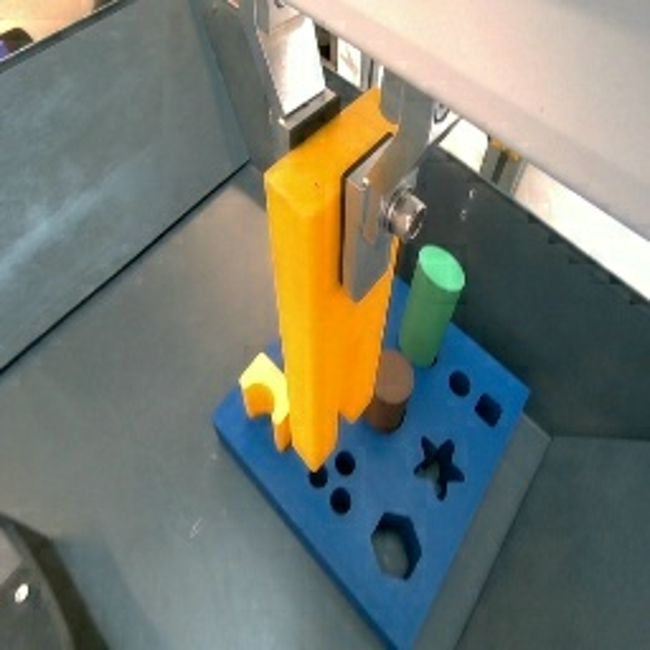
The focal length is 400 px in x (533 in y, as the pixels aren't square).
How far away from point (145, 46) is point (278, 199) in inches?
20.02

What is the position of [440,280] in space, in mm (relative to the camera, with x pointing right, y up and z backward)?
(103, 28, -331)

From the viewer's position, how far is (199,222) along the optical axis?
55.5 centimetres

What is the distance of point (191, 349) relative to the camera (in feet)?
1.547

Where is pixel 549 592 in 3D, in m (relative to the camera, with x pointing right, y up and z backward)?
(0.195, -0.169, -0.329)

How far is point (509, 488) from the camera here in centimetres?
41.0

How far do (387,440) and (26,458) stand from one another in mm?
375

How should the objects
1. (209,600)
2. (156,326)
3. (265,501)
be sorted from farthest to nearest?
(156,326) > (265,501) > (209,600)

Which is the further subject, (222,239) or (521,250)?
(222,239)

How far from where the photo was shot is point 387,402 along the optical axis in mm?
340

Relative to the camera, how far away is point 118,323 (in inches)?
19.05

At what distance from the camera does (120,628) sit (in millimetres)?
353

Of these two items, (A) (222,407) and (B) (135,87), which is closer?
(A) (222,407)

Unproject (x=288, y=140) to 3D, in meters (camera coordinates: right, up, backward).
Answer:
(-0.010, 0.045, -0.128)

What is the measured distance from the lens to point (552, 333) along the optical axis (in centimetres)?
39.4

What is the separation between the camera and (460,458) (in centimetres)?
37.1

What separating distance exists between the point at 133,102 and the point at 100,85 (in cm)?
3.9

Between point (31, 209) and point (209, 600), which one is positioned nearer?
point (209, 600)

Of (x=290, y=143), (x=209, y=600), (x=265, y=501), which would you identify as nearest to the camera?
(x=290, y=143)

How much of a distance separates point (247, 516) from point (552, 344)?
334 millimetres

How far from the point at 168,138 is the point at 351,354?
0.457 metres

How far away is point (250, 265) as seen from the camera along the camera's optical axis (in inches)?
20.67

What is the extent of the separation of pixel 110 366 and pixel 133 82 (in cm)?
27.9
